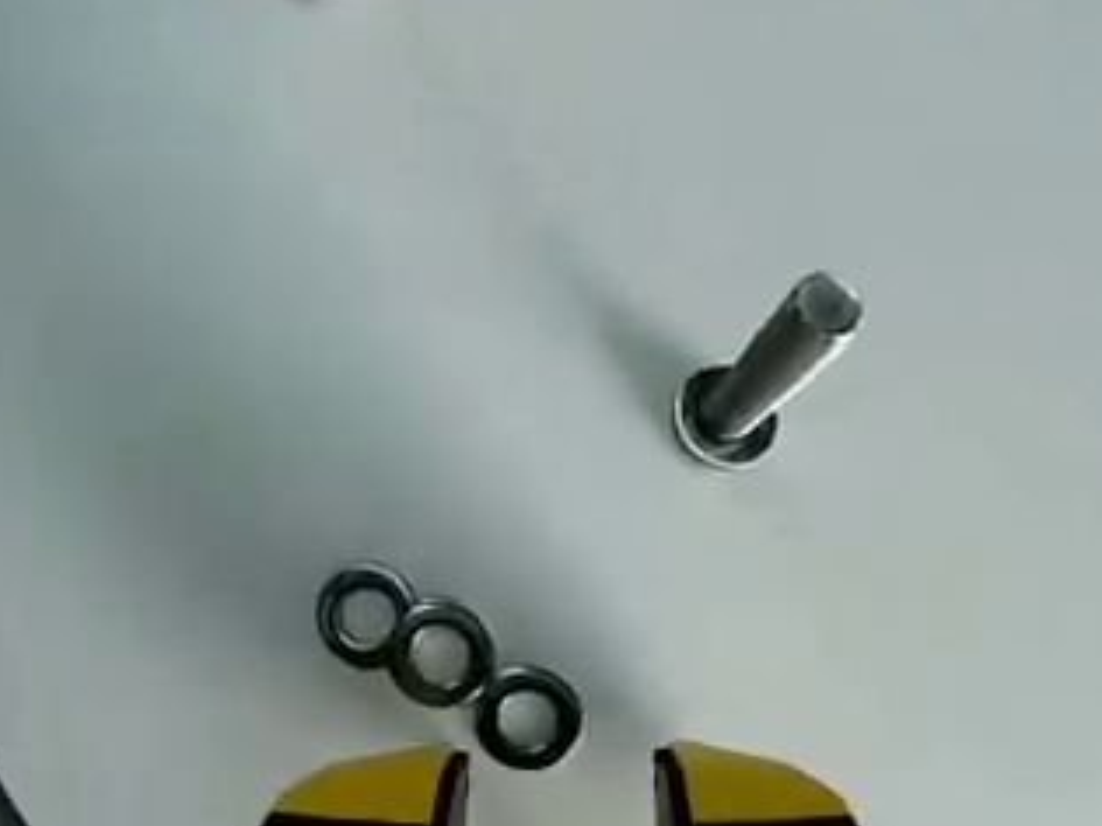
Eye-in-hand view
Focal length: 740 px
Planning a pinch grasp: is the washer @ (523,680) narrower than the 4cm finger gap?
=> yes
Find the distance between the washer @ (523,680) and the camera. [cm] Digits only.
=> 12.9
